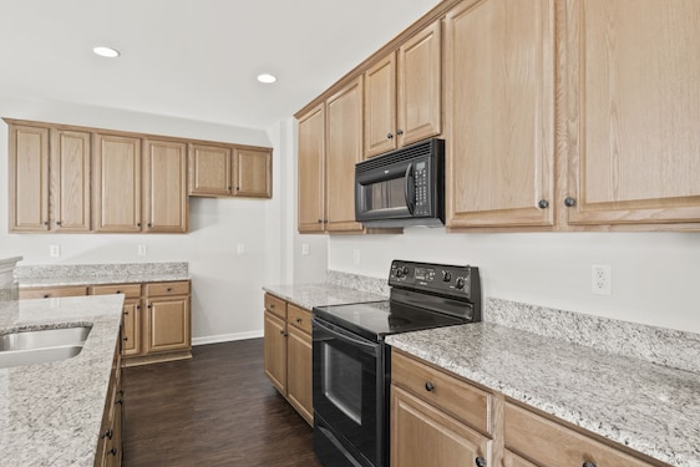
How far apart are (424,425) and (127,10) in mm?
2732

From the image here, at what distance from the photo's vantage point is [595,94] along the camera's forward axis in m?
1.23

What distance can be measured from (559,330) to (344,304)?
3.89 feet

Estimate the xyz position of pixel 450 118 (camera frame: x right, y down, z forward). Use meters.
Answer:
(0.47, -0.53, 1.83)

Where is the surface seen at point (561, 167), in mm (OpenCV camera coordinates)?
(731, -228, 1350)

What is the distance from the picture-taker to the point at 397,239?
8.82 feet

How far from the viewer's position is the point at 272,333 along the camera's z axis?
124 inches

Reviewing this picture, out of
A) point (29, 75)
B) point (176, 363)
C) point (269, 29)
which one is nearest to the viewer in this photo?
point (269, 29)

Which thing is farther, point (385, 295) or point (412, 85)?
point (385, 295)

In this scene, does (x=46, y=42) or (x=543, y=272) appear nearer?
(x=543, y=272)

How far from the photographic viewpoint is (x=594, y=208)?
1.24 m

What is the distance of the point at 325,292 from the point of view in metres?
2.98

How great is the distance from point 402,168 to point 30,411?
1.69 meters

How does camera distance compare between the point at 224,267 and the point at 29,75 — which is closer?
the point at 29,75

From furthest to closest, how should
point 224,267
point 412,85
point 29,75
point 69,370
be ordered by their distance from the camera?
point 224,267
point 29,75
point 412,85
point 69,370

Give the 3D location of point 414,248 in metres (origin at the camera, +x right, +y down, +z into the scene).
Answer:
(0.41, 0.10, 2.53)

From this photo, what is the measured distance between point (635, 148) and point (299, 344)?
2129mm

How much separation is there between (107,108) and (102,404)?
13.8ft

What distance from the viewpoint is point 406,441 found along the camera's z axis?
155 cm

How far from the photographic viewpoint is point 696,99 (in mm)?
1002

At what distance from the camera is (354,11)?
7.74 ft

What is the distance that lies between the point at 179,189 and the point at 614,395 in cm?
433

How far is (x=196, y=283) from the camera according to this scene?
4814mm
